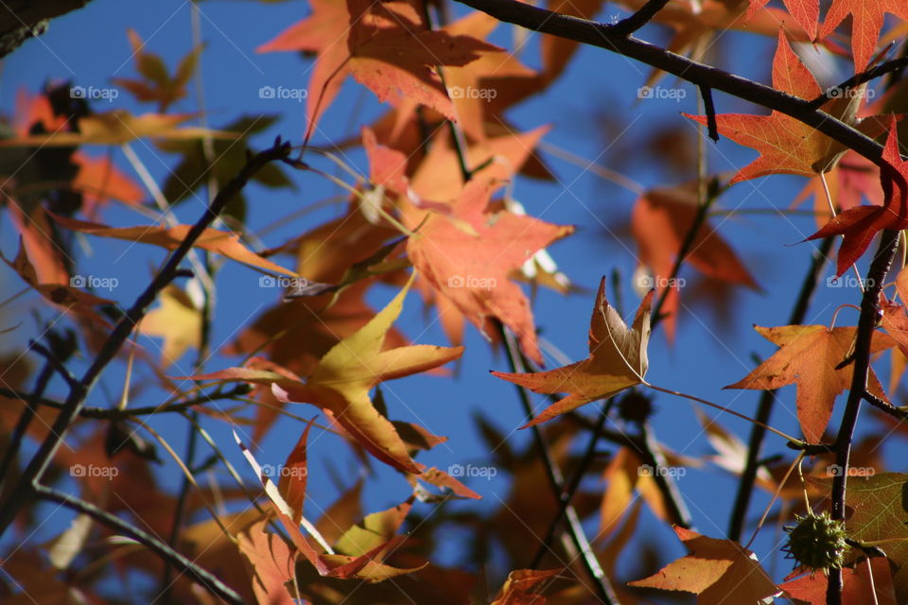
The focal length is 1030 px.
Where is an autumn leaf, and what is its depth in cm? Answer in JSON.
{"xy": [356, 384], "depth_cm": 46.9}
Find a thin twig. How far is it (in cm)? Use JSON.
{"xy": [771, 399], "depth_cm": 63.4}
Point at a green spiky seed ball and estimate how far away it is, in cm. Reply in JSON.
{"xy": [817, 542], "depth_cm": 44.0}
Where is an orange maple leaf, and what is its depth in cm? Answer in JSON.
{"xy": [176, 239], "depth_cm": 49.8}
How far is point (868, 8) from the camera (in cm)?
43.0
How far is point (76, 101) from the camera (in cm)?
71.3
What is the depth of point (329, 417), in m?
0.47
